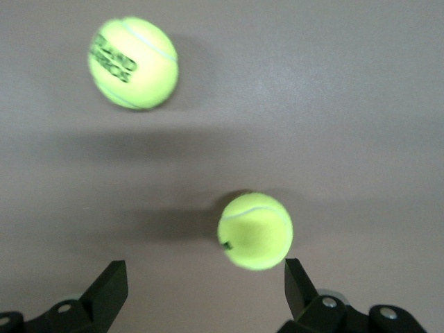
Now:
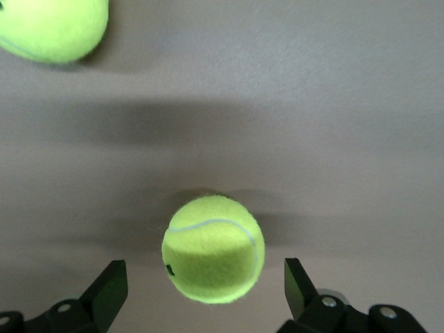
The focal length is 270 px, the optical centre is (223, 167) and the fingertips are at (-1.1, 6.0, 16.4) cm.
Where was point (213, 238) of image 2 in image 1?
[258, 220]
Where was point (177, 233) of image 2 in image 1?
[231, 219]
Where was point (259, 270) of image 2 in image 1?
[289, 244]
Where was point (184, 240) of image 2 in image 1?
[237, 223]
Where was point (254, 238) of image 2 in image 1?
[285, 220]
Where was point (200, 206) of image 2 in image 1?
[246, 199]
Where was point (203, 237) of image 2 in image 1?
[251, 220]
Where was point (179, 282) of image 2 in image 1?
[234, 255]
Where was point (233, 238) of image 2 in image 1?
[272, 220]
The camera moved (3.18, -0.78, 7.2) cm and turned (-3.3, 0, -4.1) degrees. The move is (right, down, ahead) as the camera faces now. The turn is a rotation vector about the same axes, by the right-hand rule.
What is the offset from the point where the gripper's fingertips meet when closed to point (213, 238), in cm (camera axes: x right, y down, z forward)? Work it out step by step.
In image 1: (258, 220)
Lens distortion: small
Without the rotation = (258, 220) rotated by (3.3, 0, 4.1) degrees = (254, 206)
Disparity in x = 254 - 213 = 41 px
Pixels from centre = 254 - 223 = 31 px
Depth = (focal length · move right - pixels from centre · move ahead) / disparity = (270 · 3.18 - 31 · 7.2) / 41 = (858.6 - 223.2) / 41 = 635.4 / 41 = 15.5 cm
Right of the camera = (x - centre x) · depth / focal length = (213 - 223) · 15.5 / 270 = -0.6 cm
Down from the camera = (y - centre y) · depth / focal length = (238 - 167) · 15.5 / 270 = 4.1 cm
Offset = (right, down, depth) - fingertips = (-0.6, 4.1, 15.5) - (-1.1, 6.0, 16.4) = (0.5, -1.9, -0.9) cm
Between the fingers? no
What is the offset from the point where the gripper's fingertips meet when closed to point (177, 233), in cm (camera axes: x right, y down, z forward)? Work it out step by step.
In image 1: (231, 219)
Lens distortion: small
Without the rotation = (231, 219) rotated by (3.3, 0, 4.1) degrees = (228, 203)
Disparity in x = 228 - 177 = 51 px
Pixels from centre = 228 - 223 = 5 px
Depth = (focal length · move right - pixels from centre · move ahead) / disparity = (270 · 3.18 - 5 · 7.2) / 51 = (858.6 - 36) / 51 = 822.6 / 51 = 16.1 cm
Right of the camera = (x - centre x) · depth / focal length = (177 - 223) · 16.1 / 270 = -2.7 cm
Down from the camera = (y - centre y) · depth / focal length = (233 - 167) · 16.1 / 270 = 3.9 cm
Offset = (right, down, depth) - fingertips = (-2.7, 3.9, 16.1) - (-1.1, 6.0, 16.4) = (-1.6, -2.1, -0.3) cm
Between the fingers? no
